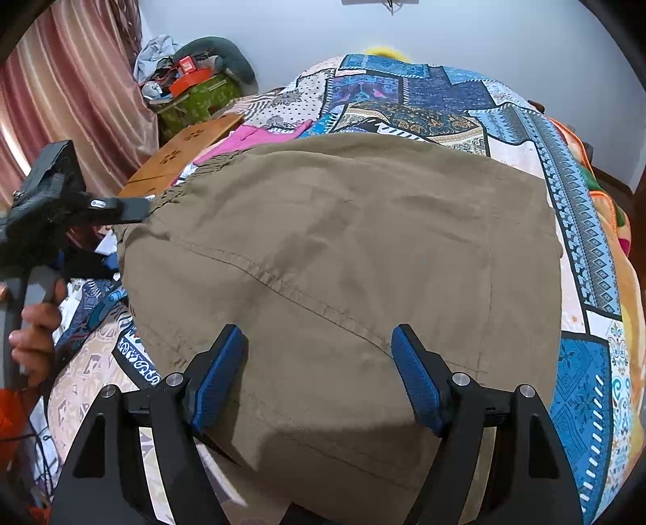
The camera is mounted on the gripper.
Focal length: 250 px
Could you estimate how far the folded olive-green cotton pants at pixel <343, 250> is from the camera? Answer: Roughly 5.9 inches.
